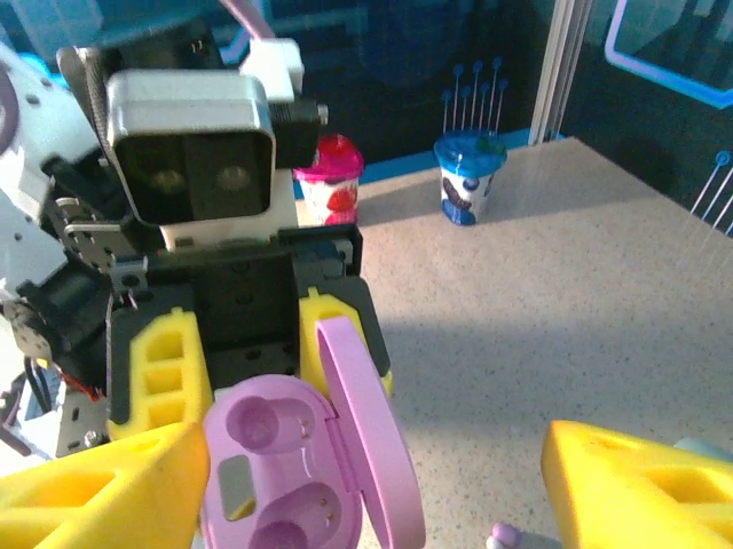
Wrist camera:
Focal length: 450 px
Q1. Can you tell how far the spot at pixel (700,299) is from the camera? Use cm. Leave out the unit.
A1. 51.7

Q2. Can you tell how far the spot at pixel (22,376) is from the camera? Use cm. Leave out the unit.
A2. 48.5

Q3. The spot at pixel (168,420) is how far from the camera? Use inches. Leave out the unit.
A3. 5.0

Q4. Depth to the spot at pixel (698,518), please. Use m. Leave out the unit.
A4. 0.056

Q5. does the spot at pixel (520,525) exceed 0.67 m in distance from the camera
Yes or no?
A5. No.

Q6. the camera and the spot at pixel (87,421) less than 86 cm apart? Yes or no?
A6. Yes.

